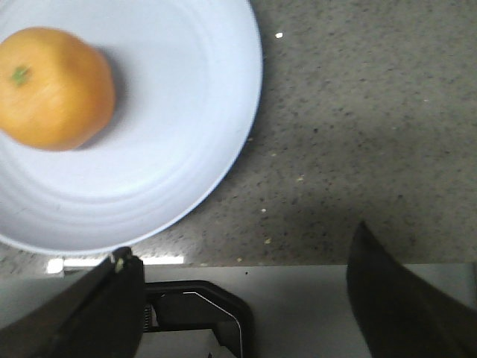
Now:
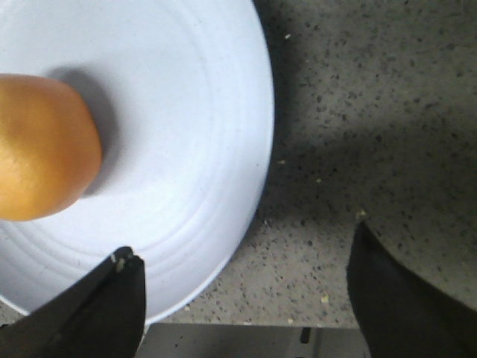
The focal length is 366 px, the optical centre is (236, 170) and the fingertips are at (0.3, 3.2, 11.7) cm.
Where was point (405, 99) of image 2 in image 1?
[334, 107]
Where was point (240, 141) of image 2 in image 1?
[225, 117]
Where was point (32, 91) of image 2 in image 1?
[83, 43]
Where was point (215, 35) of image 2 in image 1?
[218, 44]
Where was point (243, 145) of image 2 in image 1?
[227, 119]
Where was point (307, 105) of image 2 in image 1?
[272, 103]
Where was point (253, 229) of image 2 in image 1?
[221, 187]
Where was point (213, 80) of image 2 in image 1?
[211, 74]
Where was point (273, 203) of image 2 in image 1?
[239, 169]
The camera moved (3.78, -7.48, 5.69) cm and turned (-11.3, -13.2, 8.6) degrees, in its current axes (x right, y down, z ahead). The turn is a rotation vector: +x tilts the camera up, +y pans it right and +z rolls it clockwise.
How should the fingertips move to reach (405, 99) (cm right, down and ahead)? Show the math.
In image 1: (334, 107)
Lens distortion: small
With the camera's turn undone = (334, 107) rotated by (11.3, 13.2, -8.6) degrees = (423, -5)
Disparity in y = -5 - 99 = -104 px
Pixels from centre = -5 - 170 = -175 px
Depth = (focal length · move down - pixels from centre · move ahead) / disparity = (366 · (-7.48) - (-175) · 5.69) / (-104) = (-2737.68 - (-995.75)) / (-104) = -1741.93 / (-104) = 16.7 cm
Right of the camera = (x - centre x) · depth / focal length = (405 - 236) · 16.7 / 366 = 7.7 cm
Down from the camera = (y - centre y) · depth / focal length = (99 - 170) · 16.7 / 366 = -3.2 cm
Offset = (right, down, depth) - fingertips = (7.7, -3.2, 16.7) - (0.3, 3.2, 11.7) = (7.4, -6.4, 5.0) cm
Between the fingers? no
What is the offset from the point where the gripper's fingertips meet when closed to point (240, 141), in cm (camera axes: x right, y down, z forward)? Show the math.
In image 1: (225, 117)
Lens distortion: small
With the camera's turn undone = (225, 117) rotated by (11.3, 13.2, -8.6) degrees = (298, 34)
Disparity in y = 34 - 141 = -107 px
Pixels from centre = 34 - 170 = -136 px
Depth = (focal length · move down - pixels from centre · move ahead) / disparity = (366 · (-7.48) - (-136) · 5.69) / (-107) = (-2737.68 - (-773.84)) / (-107) = -1963.84 / (-107) = 18.4 cm
Right of the camera = (x - centre x) · depth / focal length = (240 - 236) · 18.4 / 366 = 0.2 cm
Down from the camera = (y - centre y) · depth / focal length = (141 - 170) · 18.4 / 366 = -1.5 cm
Offset = (right, down, depth) - fingertips = (0.2, -1.5, 18.4) - (0.3, 3.2, 11.7) = (-0.1, -4.7, 6.7) cm
Between the fingers? no
